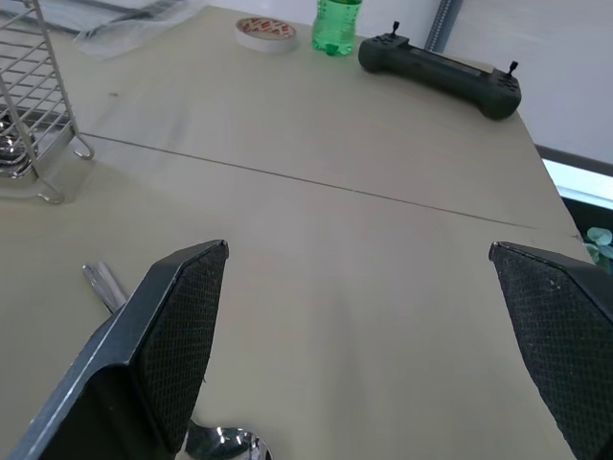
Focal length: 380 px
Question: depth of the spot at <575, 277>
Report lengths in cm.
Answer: 7.1 centimetres

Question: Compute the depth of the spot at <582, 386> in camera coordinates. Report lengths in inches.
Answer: 2.6 inches

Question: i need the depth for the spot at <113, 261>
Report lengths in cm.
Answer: 25.0 centimetres

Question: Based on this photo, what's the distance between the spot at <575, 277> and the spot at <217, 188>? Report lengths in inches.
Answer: 11.1 inches

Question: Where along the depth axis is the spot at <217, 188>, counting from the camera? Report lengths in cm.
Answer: 32.0 centimetres

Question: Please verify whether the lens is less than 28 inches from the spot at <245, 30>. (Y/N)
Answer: Y

